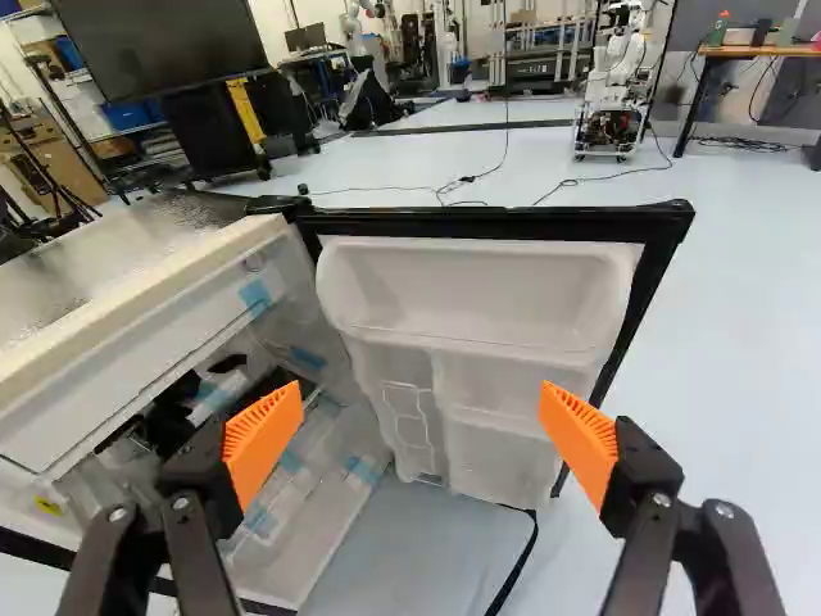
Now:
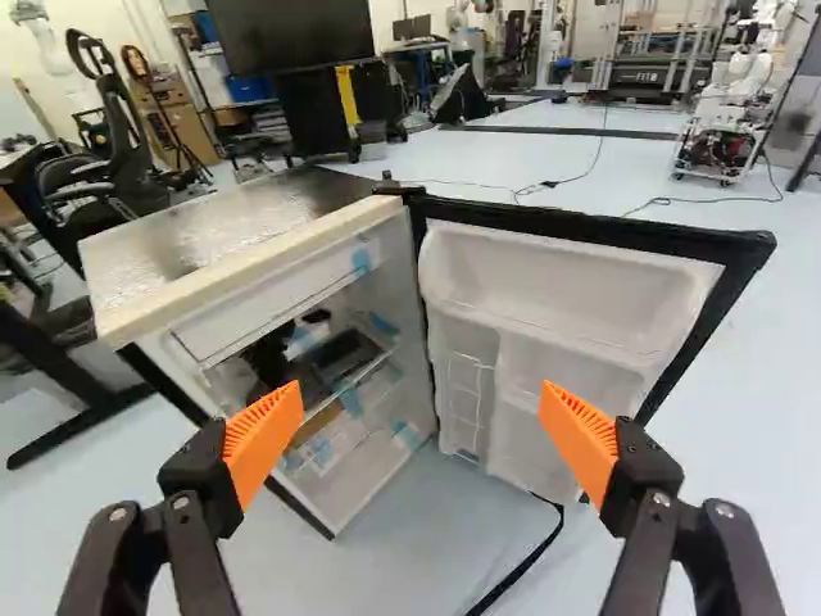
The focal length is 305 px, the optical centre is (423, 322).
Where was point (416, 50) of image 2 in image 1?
[314, 59]
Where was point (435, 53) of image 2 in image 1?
[335, 61]
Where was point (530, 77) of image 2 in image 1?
[433, 79]
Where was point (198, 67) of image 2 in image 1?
[64, 97]
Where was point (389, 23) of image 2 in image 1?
[280, 34]
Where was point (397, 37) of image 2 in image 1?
[291, 48]
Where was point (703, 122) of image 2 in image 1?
[593, 105]
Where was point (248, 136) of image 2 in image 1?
[139, 166]
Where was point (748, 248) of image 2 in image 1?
[665, 220]
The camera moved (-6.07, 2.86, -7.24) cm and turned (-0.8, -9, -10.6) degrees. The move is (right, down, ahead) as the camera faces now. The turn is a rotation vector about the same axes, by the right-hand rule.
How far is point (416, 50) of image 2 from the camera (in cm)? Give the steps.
In image 1: (314, 59)
Lens distortion: small
With the camera's turn undone = (314, 59) rotated by (0.8, 9, 10.6) degrees = (413, 49)
Shift in x = 413 - 416 = -3 px, too small to triangulate
Depth: about 537.8 cm
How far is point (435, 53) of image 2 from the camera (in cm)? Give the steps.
In image 1: (335, 61)
Lens distortion: small
With the camera's turn undone = (335, 61) rotated by (0.8, 9, 10.6) degrees = (433, 52)
Shift in x = 433 - 435 = -2 px, too small to triangulate
Depth: about 565.9 cm
